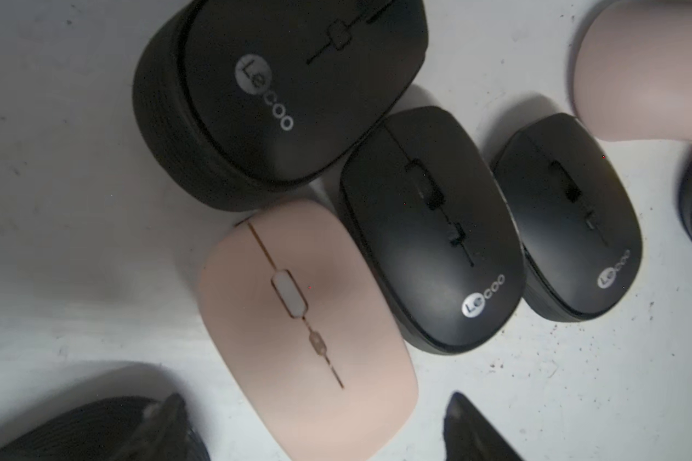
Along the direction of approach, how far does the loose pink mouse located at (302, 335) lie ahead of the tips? ~2.6 cm
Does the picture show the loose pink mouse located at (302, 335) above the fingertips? yes
